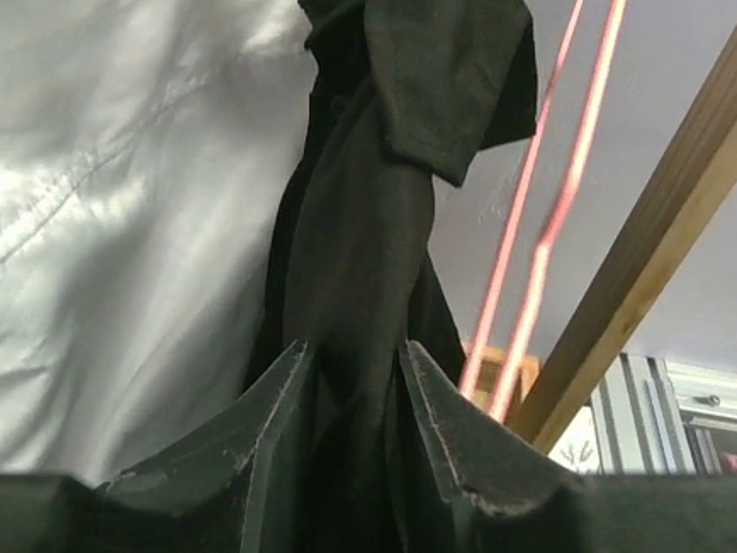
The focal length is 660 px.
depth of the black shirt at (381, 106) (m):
0.154
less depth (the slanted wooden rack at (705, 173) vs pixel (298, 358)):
pixel (298, 358)
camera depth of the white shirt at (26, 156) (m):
0.242
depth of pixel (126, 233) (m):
0.302
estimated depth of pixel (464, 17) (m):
0.169
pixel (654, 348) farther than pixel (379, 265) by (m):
0.540
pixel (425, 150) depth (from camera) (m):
0.152
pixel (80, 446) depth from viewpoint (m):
0.312
